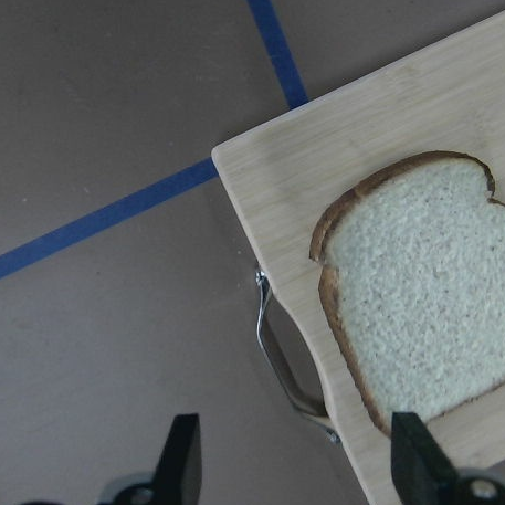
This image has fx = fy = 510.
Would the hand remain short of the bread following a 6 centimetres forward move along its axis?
Yep
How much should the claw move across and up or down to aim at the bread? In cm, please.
I'd say 7.6 centimetres right and 2.4 centimetres up.
